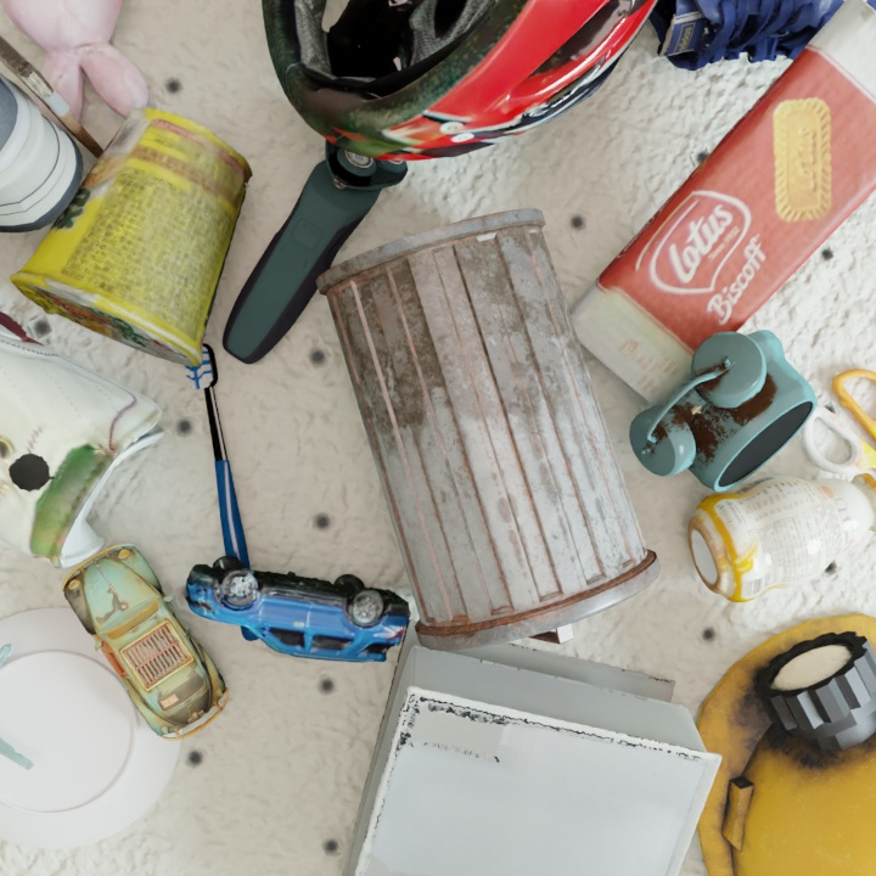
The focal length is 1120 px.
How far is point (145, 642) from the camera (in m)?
0.57
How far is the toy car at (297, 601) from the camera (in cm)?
59.6
